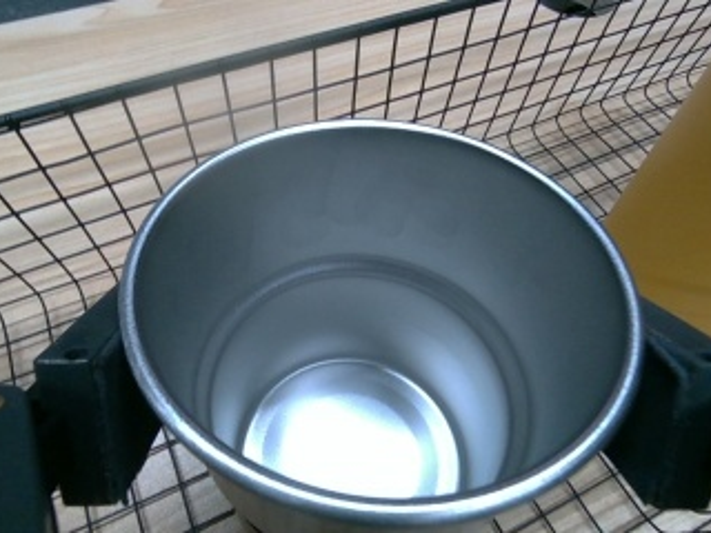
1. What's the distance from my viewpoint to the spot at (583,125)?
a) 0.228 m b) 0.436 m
a
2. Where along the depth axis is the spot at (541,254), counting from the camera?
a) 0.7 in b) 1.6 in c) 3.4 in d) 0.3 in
c
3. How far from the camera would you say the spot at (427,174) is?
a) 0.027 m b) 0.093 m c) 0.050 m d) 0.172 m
b
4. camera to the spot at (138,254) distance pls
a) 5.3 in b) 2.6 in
b
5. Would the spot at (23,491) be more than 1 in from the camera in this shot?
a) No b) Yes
b
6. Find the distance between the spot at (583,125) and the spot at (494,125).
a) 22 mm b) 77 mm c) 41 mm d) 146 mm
c
